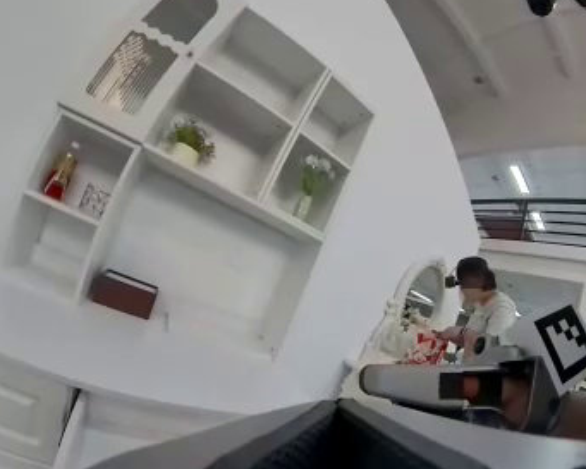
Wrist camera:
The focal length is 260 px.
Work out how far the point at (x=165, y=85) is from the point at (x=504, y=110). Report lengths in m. 6.30
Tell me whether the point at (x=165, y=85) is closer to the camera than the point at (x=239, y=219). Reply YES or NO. YES.
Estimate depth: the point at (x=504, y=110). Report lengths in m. 4.21
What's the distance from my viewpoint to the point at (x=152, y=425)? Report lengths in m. 0.47
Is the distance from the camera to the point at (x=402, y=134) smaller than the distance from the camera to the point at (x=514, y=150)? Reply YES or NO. YES.
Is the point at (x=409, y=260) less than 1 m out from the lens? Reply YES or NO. NO.
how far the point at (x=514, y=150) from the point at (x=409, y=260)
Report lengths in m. 4.57
